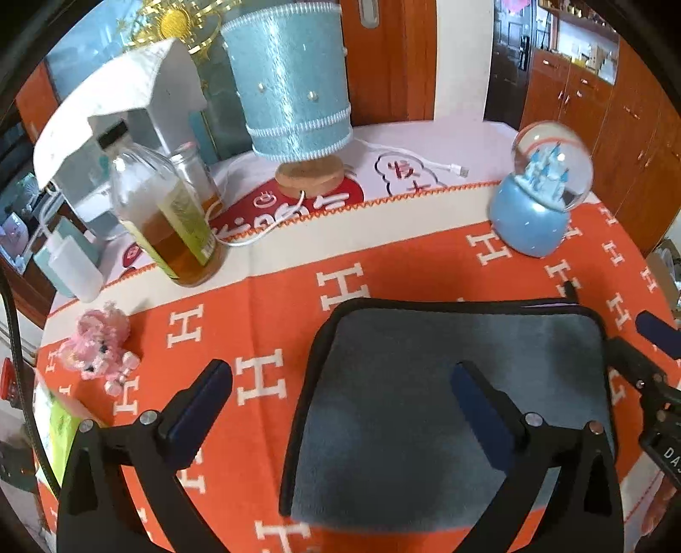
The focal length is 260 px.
Query: Which object, the spot at pixel column 470, row 249 or the spot at pixel column 491, row 337, has more distance to the camera?
Result: spot at pixel column 470, row 249
Query: nearer the camera? the spot at pixel column 438, row 382 or the spot at pixel column 141, row 349
Result: spot at pixel column 438, row 382
Query: Given the spot at pixel column 393, row 86 and the spot at pixel column 252, row 462, return the one farther from the camera.
Result: spot at pixel column 393, row 86
Query: How far is the spot at pixel column 400, row 467 from where the picture was taken? Use millimetres. Number only.
Result: 149
Query: Estimate, in the real 3D scene, the distance from the spot at pixel column 438, row 382 to the spot at pixel column 141, row 349. Use millimetres. Number only.
Result: 307
